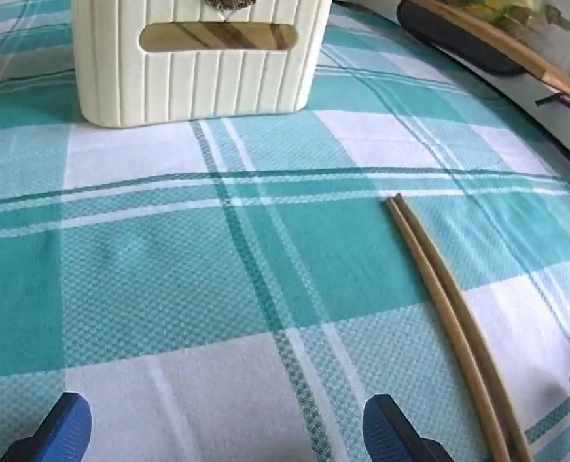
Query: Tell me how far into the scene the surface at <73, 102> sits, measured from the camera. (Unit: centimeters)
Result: approx. 24.7cm
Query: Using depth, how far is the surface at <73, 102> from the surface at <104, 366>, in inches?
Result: approx. 8.1in
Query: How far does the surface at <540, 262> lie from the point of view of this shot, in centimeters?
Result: approx. 23.1cm
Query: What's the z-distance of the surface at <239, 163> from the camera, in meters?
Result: approx. 0.224m
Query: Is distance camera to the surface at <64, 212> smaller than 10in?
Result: yes
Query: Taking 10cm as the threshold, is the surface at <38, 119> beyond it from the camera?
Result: yes
